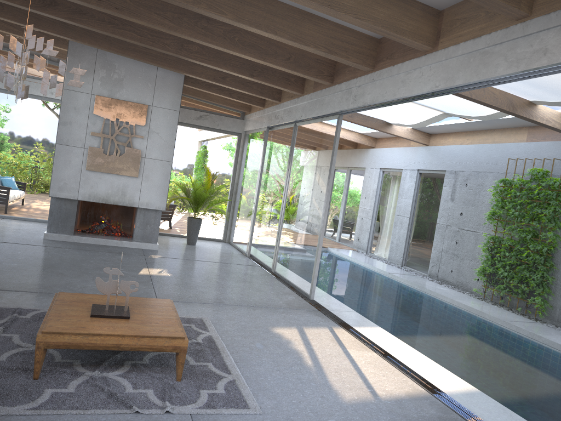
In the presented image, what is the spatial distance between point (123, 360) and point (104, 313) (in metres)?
0.41

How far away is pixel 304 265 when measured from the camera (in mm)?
7502

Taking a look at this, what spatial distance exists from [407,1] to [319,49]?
1.26 m

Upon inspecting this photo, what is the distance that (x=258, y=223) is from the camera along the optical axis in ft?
33.0

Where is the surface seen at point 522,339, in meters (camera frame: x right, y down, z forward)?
(3.49, 1.85, 6.98)

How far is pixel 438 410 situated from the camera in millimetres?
3916

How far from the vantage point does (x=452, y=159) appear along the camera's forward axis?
1091 centimetres

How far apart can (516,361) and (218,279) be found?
423cm

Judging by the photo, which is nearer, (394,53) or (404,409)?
(404,409)

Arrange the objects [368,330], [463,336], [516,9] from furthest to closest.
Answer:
[463,336] > [368,330] > [516,9]

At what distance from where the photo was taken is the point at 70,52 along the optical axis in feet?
27.9

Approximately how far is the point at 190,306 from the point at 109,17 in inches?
171

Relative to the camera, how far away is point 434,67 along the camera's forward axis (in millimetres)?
4738

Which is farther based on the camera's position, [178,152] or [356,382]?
[178,152]

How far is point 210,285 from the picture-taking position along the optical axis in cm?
705

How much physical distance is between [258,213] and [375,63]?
498 cm

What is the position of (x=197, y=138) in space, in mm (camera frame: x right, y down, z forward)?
(-1961, -1689, 11478)

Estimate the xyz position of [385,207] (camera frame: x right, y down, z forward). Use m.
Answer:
(2.90, -0.08, 13.44)

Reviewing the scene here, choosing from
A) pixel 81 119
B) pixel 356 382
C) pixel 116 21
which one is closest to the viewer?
pixel 356 382

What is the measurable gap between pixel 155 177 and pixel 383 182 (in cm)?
695

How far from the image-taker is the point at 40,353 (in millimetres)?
3356

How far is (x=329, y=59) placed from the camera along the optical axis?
22.7 ft

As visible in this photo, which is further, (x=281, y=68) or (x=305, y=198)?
(x=305, y=198)
